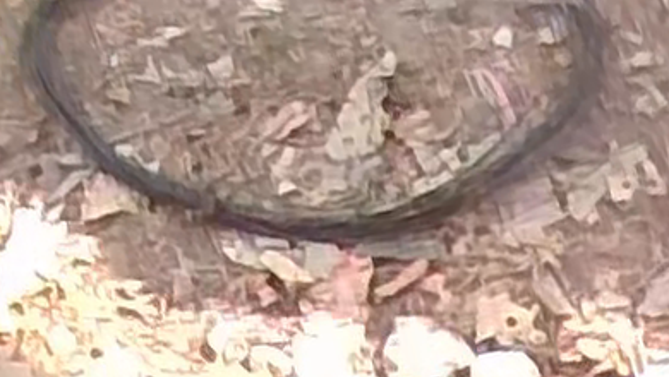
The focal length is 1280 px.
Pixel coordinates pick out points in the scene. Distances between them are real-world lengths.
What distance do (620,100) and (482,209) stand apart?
5.61 inches

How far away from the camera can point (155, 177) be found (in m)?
0.824

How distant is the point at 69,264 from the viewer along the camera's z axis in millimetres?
783

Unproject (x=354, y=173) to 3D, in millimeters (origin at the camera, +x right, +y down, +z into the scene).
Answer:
(13, -9, 821)

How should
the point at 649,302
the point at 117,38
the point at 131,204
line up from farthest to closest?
the point at 117,38 > the point at 131,204 > the point at 649,302

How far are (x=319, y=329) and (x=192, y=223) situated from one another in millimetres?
114

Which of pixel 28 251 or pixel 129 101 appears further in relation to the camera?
pixel 129 101

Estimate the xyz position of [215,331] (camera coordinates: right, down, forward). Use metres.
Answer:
(-0.069, 0.083, 0.754)

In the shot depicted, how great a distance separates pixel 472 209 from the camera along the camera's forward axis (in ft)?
2.569

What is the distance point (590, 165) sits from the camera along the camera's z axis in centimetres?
80.9

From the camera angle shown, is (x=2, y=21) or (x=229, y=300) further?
(x=2, y=21)

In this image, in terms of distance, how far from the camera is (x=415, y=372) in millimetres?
714

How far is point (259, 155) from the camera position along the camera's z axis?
84.5 cm

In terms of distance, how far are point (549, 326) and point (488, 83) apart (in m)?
0.199

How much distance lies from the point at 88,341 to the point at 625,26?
43.9 centimetres

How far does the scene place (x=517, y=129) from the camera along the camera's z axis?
32.29 inches

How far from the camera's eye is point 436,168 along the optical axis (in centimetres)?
81.5

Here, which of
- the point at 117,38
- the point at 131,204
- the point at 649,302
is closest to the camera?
the point at 649,302

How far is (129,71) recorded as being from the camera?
89.6 cm

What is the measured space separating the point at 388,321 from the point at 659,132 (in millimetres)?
241

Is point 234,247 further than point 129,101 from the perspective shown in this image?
No

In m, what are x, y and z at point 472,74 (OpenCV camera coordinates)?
(0.094, -0.078, 0.869)

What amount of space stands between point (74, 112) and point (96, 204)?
79 mm
